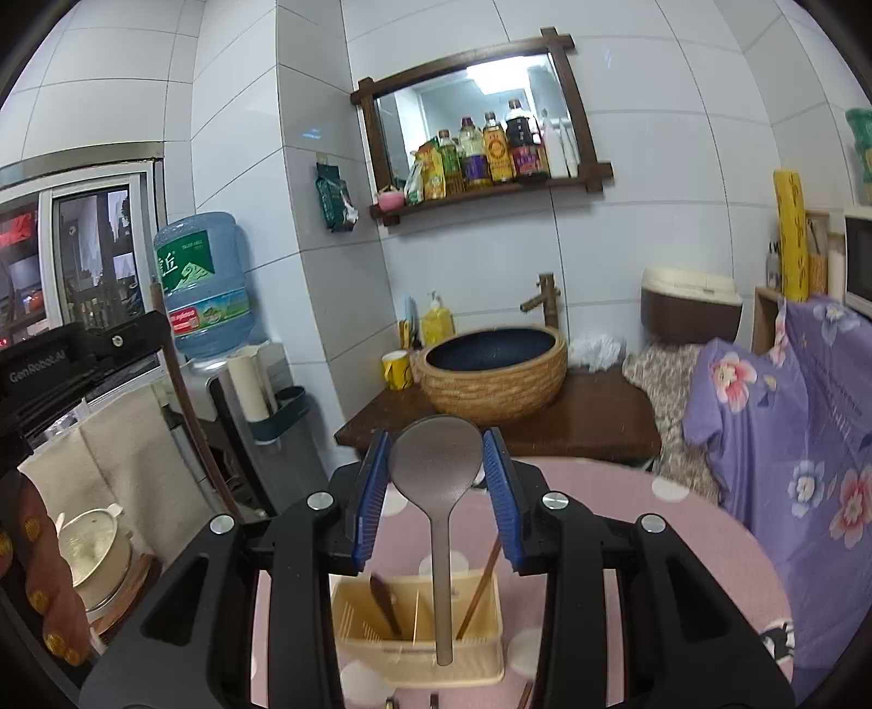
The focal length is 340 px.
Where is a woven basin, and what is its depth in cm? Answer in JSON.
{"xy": [495, 375], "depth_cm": 67.7}
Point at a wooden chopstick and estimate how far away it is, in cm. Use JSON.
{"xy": [485, 580], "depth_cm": 23.2}
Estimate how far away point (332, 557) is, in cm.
6.4
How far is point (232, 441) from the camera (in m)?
0.718
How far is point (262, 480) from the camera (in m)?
0.792
